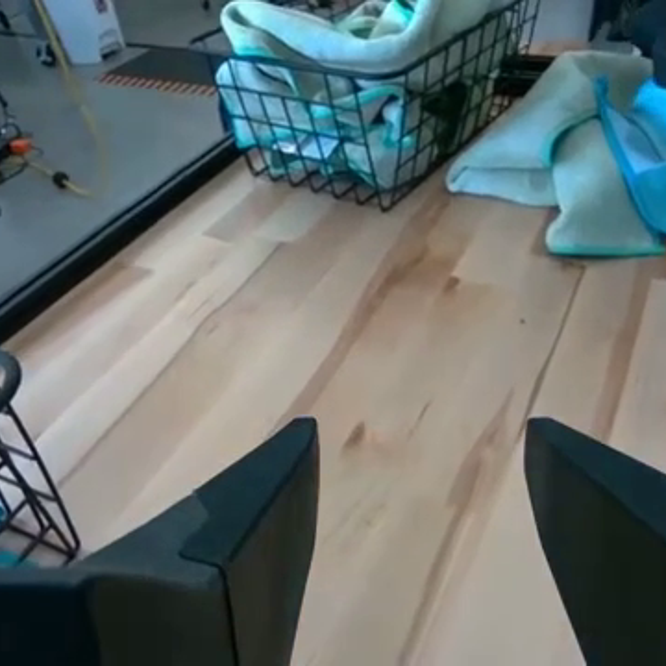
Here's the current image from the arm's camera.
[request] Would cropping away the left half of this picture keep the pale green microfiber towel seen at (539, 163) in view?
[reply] Yes.
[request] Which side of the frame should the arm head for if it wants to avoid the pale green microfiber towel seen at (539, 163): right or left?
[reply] Left.
